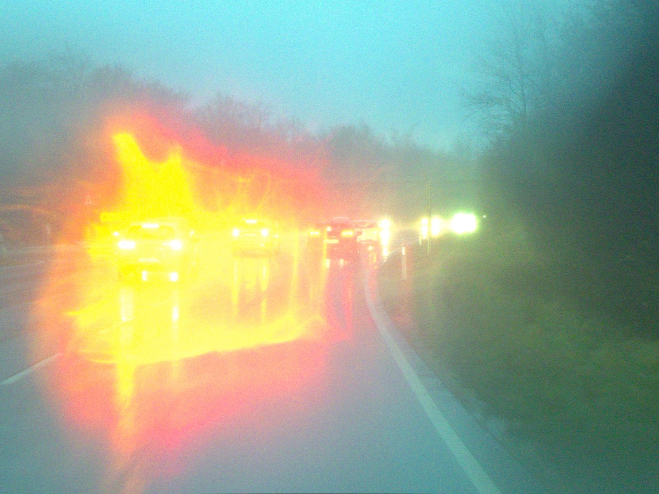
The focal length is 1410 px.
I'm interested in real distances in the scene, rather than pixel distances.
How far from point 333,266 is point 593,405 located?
112 feet

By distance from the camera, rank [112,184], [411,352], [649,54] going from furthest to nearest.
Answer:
[112,184] → [649,54] → [411,352]

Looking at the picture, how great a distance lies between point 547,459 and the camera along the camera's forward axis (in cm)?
1013

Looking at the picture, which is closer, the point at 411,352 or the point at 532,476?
the point at 532,476

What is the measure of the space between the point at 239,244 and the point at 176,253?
24250 millimetres

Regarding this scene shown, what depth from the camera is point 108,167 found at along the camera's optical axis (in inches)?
2936

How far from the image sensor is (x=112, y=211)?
7483cm

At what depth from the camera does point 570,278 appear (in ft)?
114

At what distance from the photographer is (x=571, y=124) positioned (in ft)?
111

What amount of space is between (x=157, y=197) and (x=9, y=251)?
22449 mm

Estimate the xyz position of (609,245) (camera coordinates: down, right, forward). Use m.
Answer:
(-0.03, 6.43, 32.46)

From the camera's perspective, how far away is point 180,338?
1387 inches

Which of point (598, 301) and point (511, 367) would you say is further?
point (598, 301)

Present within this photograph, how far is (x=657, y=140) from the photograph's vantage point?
2919 centimetres

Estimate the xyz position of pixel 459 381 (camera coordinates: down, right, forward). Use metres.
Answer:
(1.44, 1.40, 15.21)

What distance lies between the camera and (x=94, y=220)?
74.7 meters

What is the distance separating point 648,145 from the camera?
28887mm

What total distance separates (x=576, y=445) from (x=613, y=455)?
0.54 meters

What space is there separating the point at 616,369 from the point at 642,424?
350 cm

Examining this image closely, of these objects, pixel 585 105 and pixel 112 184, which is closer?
pixel 585 105

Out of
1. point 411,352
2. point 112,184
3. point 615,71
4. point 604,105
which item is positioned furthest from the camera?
point 112,184

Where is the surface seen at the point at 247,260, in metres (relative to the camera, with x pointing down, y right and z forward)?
(0.55, -3.44, 59.48)

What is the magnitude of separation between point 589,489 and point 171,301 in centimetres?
2682
